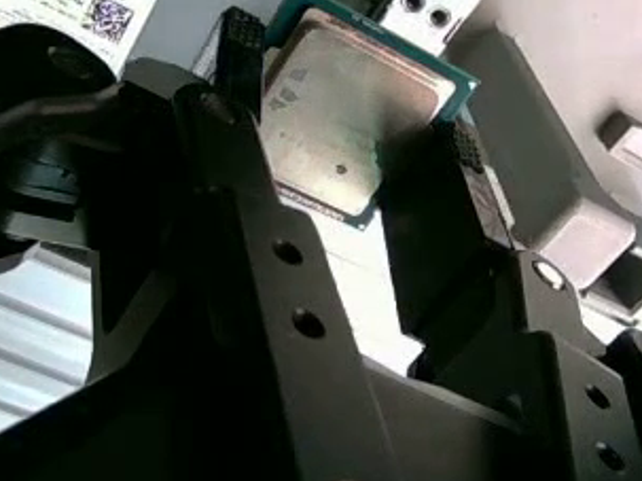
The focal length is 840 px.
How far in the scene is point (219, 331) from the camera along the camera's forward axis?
3.18 inches

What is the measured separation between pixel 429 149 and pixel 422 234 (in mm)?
17

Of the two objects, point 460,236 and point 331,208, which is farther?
point 331,208

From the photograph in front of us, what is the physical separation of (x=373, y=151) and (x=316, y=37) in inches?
1.00

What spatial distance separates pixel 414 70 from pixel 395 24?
0.049 metres

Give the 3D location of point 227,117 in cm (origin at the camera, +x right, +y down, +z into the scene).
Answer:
(-1.3, -1.7, 11.2)

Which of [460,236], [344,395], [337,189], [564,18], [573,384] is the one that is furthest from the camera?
[564,18]

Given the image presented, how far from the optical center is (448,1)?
0.184m

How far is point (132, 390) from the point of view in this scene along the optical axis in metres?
0.076

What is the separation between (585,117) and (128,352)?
34.5cm

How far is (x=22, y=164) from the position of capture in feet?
0.337

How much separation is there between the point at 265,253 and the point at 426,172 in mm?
68

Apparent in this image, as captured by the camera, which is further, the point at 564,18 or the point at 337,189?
the point at 564,18

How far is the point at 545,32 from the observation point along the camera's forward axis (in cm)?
37.1

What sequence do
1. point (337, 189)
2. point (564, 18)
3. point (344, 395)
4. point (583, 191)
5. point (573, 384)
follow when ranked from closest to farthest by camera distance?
point (344, 395)
point (573, 384)
point (337, 189)
point (583, 191)
point (564, 18)

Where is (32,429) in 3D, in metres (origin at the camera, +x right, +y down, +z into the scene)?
(-0.023, 0.015, 0.068)

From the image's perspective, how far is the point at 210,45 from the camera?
0.659ft

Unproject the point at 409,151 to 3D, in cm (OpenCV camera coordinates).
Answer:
(1.6, -1.6, 15.2)

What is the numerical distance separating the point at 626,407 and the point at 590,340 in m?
0.020

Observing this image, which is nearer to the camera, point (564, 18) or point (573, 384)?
point (573, 384)

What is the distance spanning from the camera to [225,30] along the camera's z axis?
138 mm

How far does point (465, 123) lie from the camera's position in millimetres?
154

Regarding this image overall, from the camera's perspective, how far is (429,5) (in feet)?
0.604
